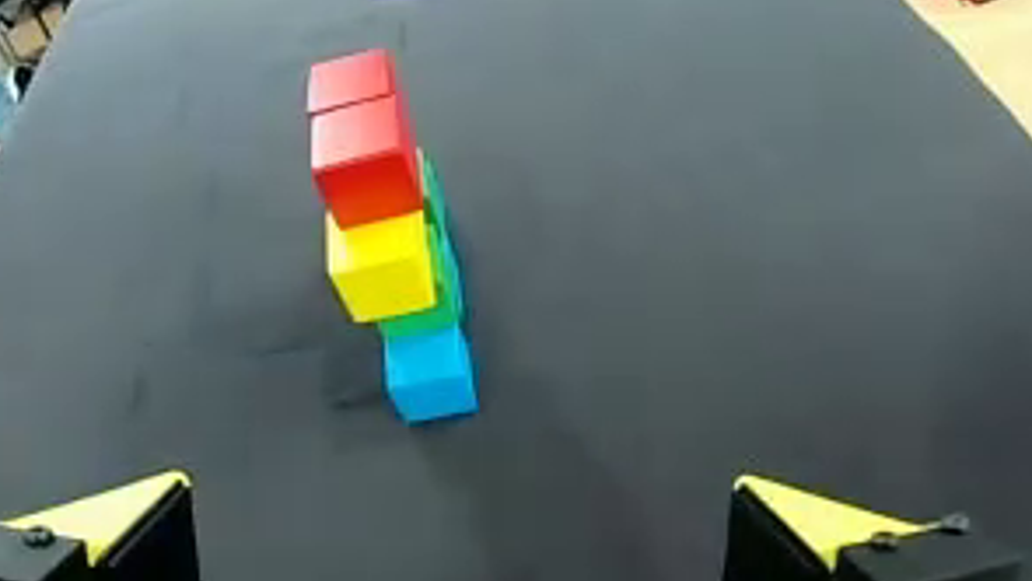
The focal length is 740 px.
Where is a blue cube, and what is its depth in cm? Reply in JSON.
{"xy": [428, 362], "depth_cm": 28.0}
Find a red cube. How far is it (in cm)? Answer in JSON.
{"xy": [365, 152], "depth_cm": 23.6}
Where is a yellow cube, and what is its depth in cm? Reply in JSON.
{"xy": [379, 264], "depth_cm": 24.4}
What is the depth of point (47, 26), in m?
2.095
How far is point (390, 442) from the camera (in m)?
0.294
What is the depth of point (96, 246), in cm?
41.3
